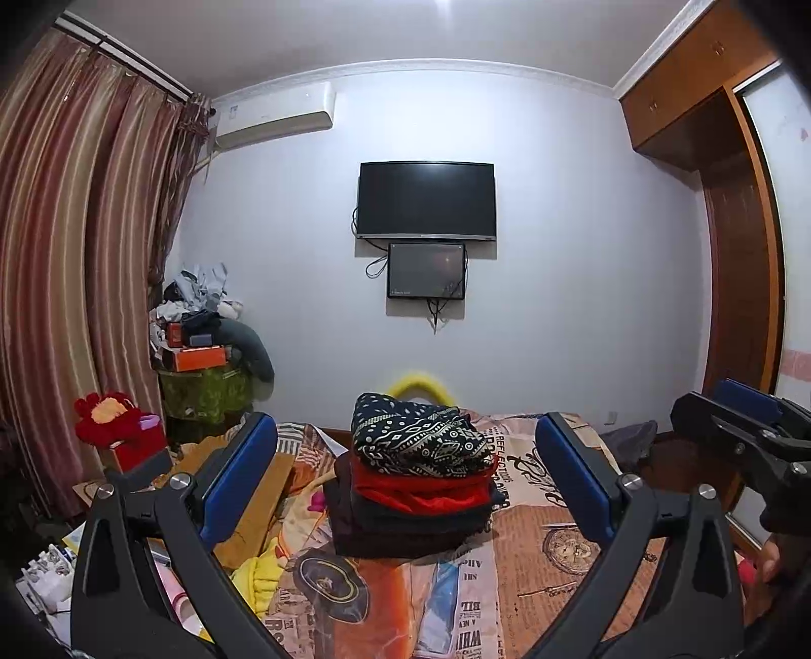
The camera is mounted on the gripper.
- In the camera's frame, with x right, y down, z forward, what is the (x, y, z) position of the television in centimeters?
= [10.0, -64.6, 150.7]
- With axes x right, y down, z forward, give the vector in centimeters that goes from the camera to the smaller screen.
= [9.7, -27.9, 153.6]
